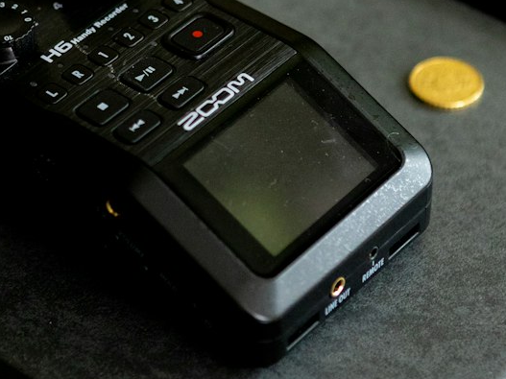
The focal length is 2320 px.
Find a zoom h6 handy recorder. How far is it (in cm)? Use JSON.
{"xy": [109, 97], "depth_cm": 59.1}
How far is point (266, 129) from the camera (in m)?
0.590
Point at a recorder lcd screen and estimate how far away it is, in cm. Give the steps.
Pixel: (279, 167)
Endpoints: (197, 181), (361, 150)
Size in pixels = √((361 − 197)² + (181 − 150)²) = 167 px
Real size ≈ 4.2 cm
Depth = focal length × real size ÷ size in pixels = 2320 × 4.2 ÷ 167 = 58.3 cm
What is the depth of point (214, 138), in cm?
58.3
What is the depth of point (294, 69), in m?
0.604
